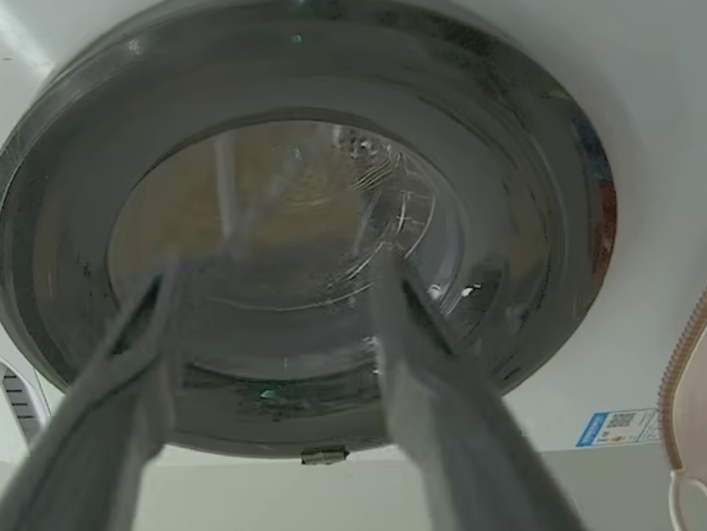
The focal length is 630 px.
camera range to the surface at (242, 72): 375 mm
nearest pick (the surface at (616, 45), the surface at (44, 67)): the surface at (44, 67)
viewer distance to the door at (294, 77): 389 mm
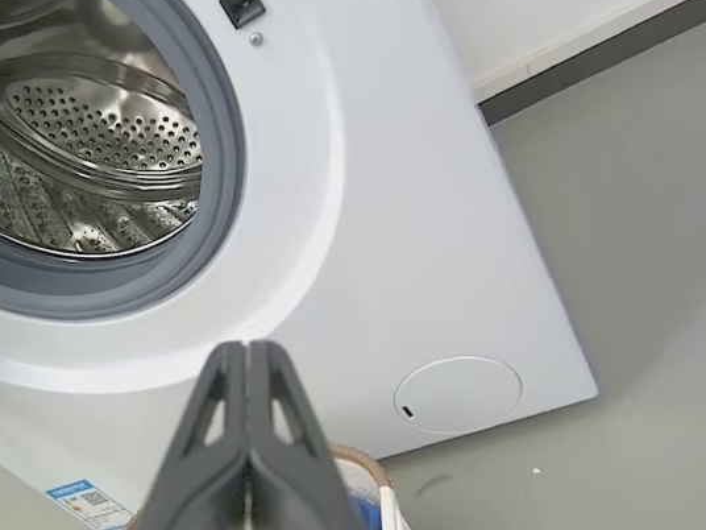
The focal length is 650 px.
camera range to the surface at (103, 20): 774 mm
nearest pick (the surface at (152, 90), the surface at (552, 488)): the surface at (552, 488)
viewer distance to the surface at (248, 263): 541 mm
